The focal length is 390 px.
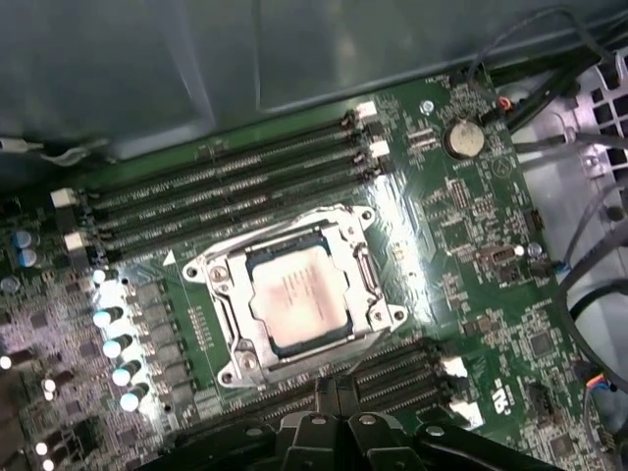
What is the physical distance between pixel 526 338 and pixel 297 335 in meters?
0.130

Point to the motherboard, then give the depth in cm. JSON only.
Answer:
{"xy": [470, 286], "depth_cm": 21.4}

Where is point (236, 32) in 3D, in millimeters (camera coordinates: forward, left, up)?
(122, 24, 65)

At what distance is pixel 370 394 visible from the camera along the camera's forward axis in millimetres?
200

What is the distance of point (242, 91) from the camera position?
0.545ft

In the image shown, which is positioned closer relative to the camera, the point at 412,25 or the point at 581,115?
the point at 412,25

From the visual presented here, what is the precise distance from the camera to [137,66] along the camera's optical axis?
12.4cm

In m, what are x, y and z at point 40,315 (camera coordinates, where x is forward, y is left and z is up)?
(0.184, 0.130, -0.036)

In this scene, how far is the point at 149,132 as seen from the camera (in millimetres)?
182

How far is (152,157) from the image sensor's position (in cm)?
19.4

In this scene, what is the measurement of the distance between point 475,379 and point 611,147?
162 mm

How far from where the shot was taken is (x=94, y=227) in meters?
0.180

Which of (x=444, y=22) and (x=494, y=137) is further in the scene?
(x=494, y=137)

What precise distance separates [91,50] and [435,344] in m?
0.185

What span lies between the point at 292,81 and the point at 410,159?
3.11 inches

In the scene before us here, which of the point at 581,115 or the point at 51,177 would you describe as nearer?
the point at 51,177

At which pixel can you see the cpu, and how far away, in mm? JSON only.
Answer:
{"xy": [297, 297], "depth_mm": 194}

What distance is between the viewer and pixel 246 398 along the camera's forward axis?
0.640 feet

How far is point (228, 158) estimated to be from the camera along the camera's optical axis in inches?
7.76
